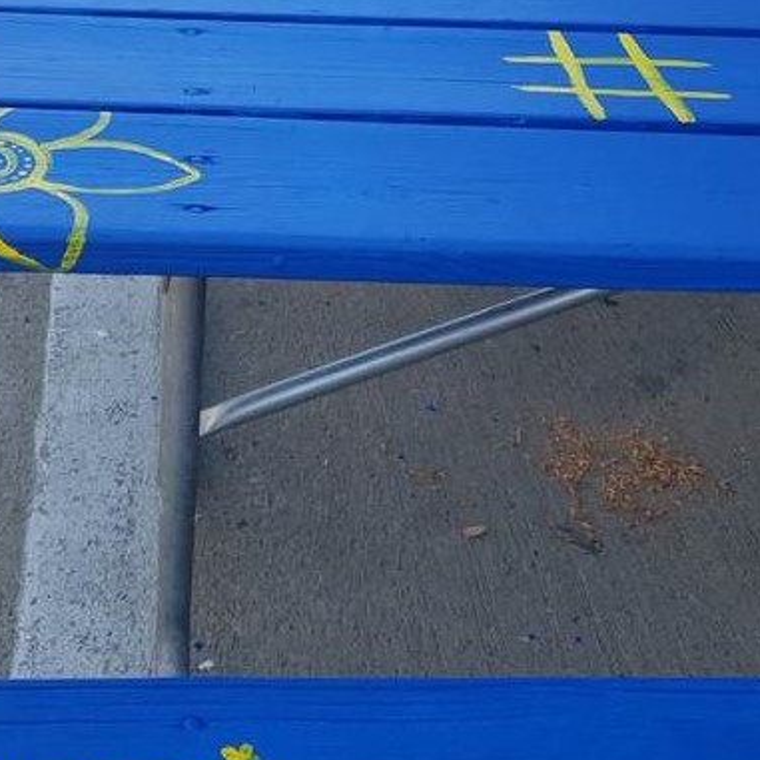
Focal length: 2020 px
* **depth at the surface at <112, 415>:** 246 cm
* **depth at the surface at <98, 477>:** 236 cm
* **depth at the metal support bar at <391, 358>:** 212 cm
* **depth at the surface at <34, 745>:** 155 cm
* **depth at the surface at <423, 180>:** 174 cm
